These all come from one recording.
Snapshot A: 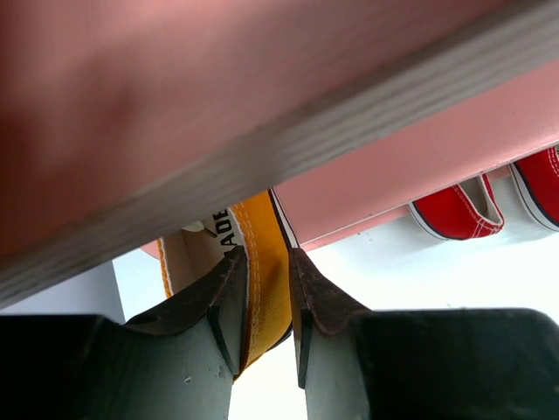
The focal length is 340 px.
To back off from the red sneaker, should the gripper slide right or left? left
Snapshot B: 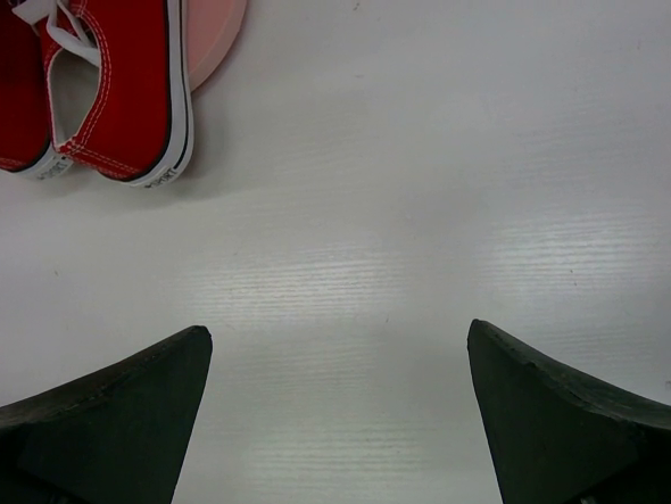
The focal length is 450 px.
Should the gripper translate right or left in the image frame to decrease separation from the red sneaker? left
